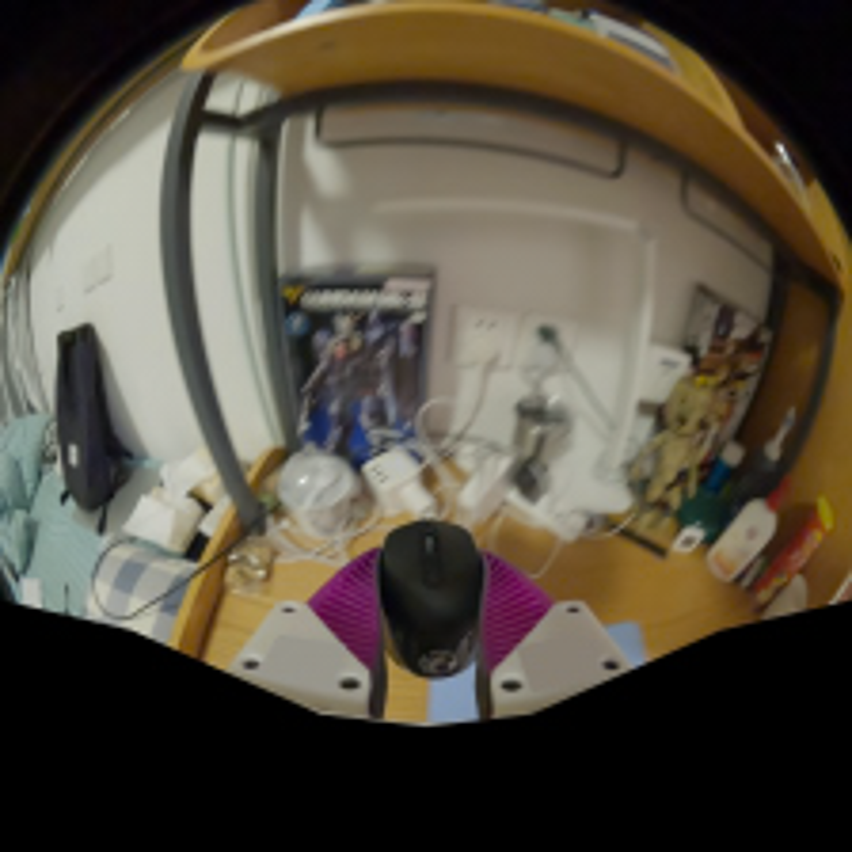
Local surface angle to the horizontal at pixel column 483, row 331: 84 deg
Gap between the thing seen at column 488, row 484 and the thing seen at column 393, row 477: 1.1 in
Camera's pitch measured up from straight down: 53 deg
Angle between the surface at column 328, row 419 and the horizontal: 88 deg
